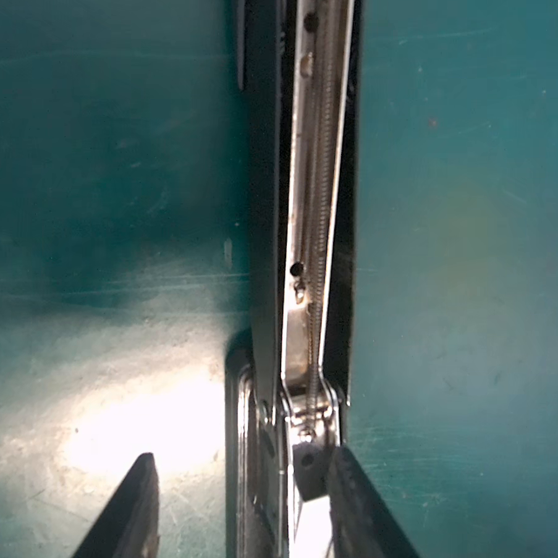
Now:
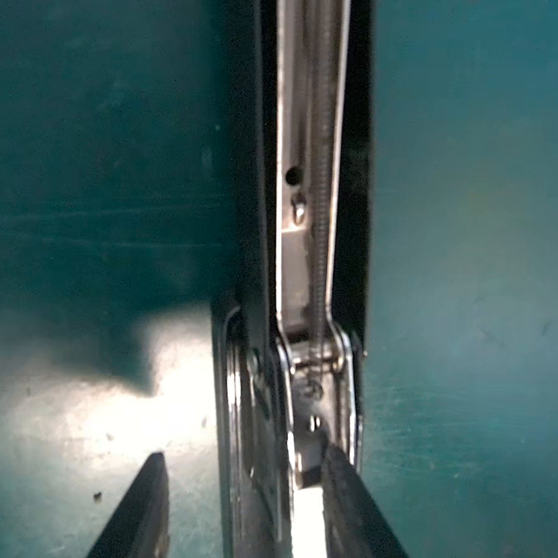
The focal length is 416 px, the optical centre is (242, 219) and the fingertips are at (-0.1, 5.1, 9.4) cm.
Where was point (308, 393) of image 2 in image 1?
[304, 436]
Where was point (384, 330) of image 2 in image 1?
[364, 381]
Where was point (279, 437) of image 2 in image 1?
[280, 471]
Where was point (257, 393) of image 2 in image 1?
[263, 435]
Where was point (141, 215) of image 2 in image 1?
[175, 291]
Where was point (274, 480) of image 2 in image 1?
[276, 506]
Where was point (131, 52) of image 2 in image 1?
[175, 170]
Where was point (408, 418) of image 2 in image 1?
[383, 453]
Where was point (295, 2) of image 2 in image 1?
[302, 153]
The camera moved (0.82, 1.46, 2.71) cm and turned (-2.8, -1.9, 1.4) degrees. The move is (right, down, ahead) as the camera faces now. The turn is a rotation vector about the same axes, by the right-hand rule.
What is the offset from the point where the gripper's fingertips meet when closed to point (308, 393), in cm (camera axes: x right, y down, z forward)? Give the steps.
In image 1: (304, 436)
Lens distortion: small, but non-square pixels can throw off triangulation
Depth ≈ 9.5 cm
Right of the camera ≈ 1.5 cm
Down from the camera ≈ 3.7 cm
From the fingertips = (right, down, depth) - fingertips = (1.5, 3.7, 9.5) - (-0.1, 5.1, 9.4) = (1.6, -1.4, 0.1) cm
If I closed now, would that point be between the fingertips? maybe
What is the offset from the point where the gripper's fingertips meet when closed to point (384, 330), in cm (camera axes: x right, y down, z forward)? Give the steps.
In image 1: (364, 381)
Lens distortion: small, but non-square pixels can throw off triangulation
Depth ≈ 12.1 cm
Right of the camera ≈ 4.1 cm
Down from the camera ≈ 3.0 cm
From the fingertips = (right, down, depth) - fingertips = (4.1, 3.0, 12.1) - (-0.1, 5.1, 9.4) = (4.2, -2.1, 2.7) cm
If I closed now, would that point be between the fingertips? no
